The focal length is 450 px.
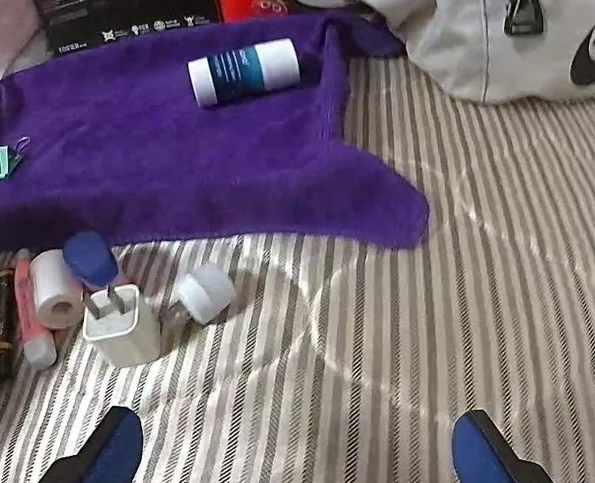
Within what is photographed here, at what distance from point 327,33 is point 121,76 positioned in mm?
189

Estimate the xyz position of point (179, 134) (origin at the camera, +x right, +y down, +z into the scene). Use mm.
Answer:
(-82, -76, 304)

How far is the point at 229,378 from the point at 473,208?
156 mm

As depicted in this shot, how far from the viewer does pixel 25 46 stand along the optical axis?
16.87 inches

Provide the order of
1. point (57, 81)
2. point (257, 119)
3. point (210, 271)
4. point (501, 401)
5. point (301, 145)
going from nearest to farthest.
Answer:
point (501, 401) < point (210, 271) < point (301, 145) < point (257, 119) < point (57, 81)

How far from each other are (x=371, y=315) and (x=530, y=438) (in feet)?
0.292

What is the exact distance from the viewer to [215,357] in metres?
0.195

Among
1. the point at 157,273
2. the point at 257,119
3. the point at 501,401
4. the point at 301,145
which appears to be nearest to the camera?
the point at 501,401

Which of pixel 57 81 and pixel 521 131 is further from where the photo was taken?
pixel 57 81

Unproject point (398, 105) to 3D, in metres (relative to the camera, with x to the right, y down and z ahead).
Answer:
(0.071, -0.097, 0.305)

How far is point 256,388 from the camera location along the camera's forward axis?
7.20 inches

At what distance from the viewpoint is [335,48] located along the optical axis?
11.71 inches

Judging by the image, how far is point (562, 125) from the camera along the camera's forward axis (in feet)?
0.922

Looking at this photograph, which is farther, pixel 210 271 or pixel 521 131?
pixel 521 131

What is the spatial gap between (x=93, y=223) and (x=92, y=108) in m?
0.172

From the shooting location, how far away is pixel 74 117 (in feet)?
1.148

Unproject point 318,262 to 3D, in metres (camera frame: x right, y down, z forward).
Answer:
(0.010, 0.010, 0.222)

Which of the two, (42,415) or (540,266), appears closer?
(42,415)

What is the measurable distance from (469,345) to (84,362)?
182mm

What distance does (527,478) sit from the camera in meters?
0.073

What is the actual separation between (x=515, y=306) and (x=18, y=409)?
250 millimetres

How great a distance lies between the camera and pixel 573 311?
18.7 centimetres

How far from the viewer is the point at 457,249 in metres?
0.218
